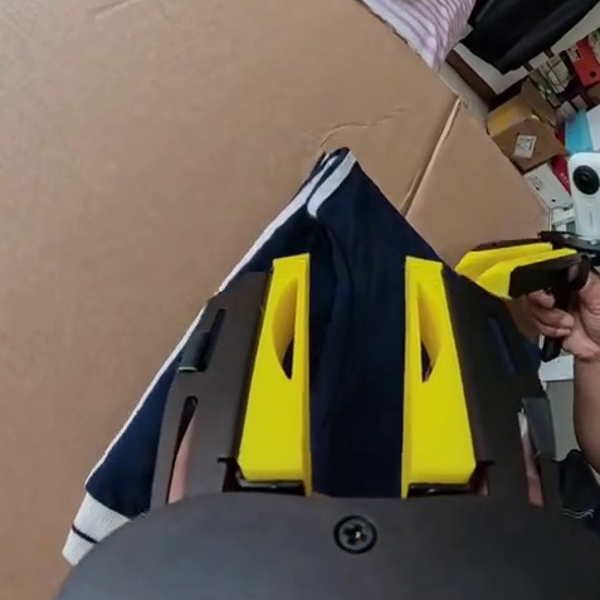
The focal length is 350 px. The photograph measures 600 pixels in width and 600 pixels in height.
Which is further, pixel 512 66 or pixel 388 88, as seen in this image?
pixel 512 66

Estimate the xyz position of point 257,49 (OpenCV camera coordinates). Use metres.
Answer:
(-0.057, -0.281, 0.340)

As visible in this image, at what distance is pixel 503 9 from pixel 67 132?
1.899m

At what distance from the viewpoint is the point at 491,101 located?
5.728ft

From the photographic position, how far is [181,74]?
11.75 inches

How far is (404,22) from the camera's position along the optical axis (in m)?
0.488

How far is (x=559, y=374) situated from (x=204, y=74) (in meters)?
1.844

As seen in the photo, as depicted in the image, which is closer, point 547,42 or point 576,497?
point 576,497

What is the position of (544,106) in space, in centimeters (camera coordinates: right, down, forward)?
(149.4, -117.9, 162.8)

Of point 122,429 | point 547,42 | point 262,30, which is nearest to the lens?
point 122,429

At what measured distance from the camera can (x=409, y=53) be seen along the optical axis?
1.495 feet

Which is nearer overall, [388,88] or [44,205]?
[44,205]

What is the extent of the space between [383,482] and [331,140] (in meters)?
0.334

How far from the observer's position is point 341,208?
271mm

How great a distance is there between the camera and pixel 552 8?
3.246 feet

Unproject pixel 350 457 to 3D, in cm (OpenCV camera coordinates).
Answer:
(3.3, 11.3, 24.0)

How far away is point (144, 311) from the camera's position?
0.257 meters

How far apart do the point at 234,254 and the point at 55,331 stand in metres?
0.154

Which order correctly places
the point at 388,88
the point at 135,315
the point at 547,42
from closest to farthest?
1. the point at 135,315
2. the point at 388,88
3. the point at 547,42

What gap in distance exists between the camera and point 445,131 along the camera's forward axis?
0.455 meters

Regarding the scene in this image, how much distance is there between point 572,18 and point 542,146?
2.488 feet

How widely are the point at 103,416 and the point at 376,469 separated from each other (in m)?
0.202

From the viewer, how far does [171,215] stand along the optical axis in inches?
10.91
